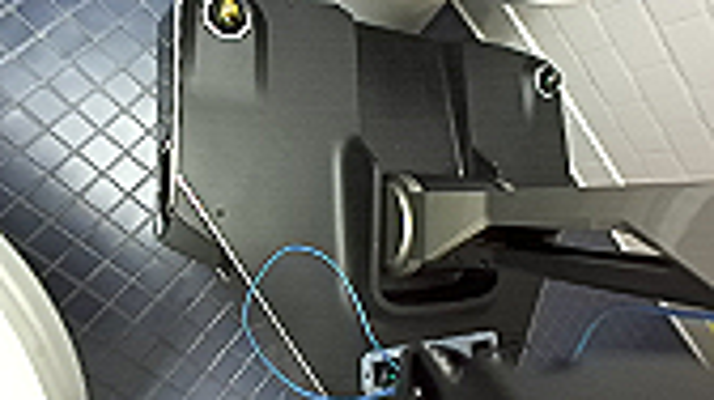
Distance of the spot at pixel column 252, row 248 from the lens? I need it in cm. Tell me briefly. The spot at pixel column 252, row 248 lies at roughly 42.6 cm from the camera.
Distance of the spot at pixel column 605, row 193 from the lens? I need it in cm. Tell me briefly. The spot at pixel column 605, row 193 lies at roughly 25.9 cm from the camera.
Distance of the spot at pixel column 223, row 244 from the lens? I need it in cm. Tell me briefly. The spot at pixel column 223, row 244 lies at roughly 41.5 cm from the camera.
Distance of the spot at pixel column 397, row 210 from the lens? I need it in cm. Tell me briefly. The spot at pixel column 397, row 210 lies at roughly 44.5 cm from the camera.
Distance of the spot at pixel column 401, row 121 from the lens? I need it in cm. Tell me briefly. The spot at pixel column 401, row 121 lies at roughly 58.6 cm from the camera.
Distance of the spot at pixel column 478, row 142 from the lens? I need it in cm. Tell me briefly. The spot at pixel column 478, row 142 lies at roughly 59.9 cm from the camera.
